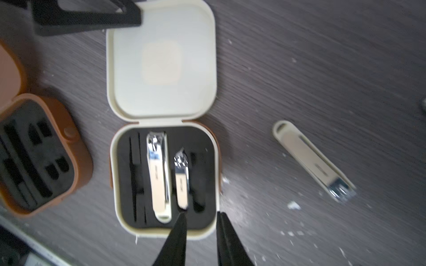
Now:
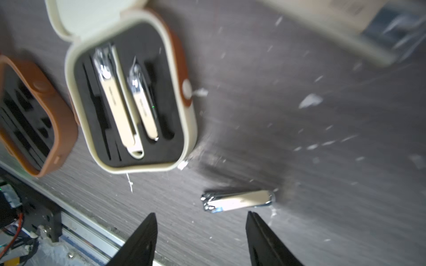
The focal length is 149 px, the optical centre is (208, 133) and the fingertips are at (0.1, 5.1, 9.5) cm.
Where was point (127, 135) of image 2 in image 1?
[159, 203]
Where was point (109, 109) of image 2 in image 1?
[148, 180]
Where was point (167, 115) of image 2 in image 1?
[200, 194]
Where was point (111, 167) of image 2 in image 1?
[134, 228]
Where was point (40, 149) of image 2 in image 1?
[36, 187]
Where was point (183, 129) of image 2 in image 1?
[216, 208]
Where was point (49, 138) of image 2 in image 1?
[58, 181]
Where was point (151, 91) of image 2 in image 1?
[189, 173]
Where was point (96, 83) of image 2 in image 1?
[138, 156]
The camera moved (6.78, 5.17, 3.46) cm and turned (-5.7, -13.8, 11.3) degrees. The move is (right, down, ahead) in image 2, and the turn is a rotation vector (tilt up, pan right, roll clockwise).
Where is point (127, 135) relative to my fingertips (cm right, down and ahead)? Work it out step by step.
In image 1: (159, 203)
Lens distortion: small
With the camera's turn undone = (159, 203) rotated by (5.7, 13.8, -11.3) degrees = (209, 188)
Parallax in x = 209 - 127 = 82 px
Pixels from centre = 209 - 208 = 1 px
Depth = (focal length * move right - pixels from centre * move ahead) / parallax = (149 * 6.78 - 1 * 3.46) / 82 = (1010.22 - 3.46) / 82 = 1006.76 / 82 = 12.3 cm
Right of the camera = (x - centre x) * depth / focal length = (127 - 208) * 12.3 / 149 = -6.7 cm
Down from the camera = (y - centre y) * depth / focal length = (135 - 133) * 12.3 / 149 = 0.2 cm
Offset = (right, down, depth) - fingertips = (-6.7, 0.2, 12.3) - (0.1, 5.1, 9.5) = (-6.8, -4.9, 2.8) cm
Between the fingers? no
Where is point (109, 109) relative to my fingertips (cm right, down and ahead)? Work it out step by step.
In image 1: (148, 180)
Lens distortion: small
With the camera's turn undone = (148, 180) rotated by (5.7, 13.8, -11.3) degrees = (195, 169)
Parallax in x = 195 - 109 = 86 px
Pixels from centre = 195 - 208 = -13 px
Depth = (focal length * move right - pixels from centre * move ahead) / parallax = (149 * 6.78 - (-13) * 3.46) / 86 = (1010.22 - (-44.98)) / 86 = 1055.2 / 86 = 12.3 cm
Right of the camera = (x - centre x) * depth / focal length = (109 - 208) * 12.3 / 149 = -8.2 cm
Down from the camera = (y - centre y) * depth / focal length = (109 - 133) * 12.3 / 149 = -2.0 cm
Offset = (right, down, depth) - fingertips = (-8.2, -2.0, 12.3) - (0.1, 5.1, 9.5) = (-8.3, -7.1, 2.8) cm
Between the fingers? no
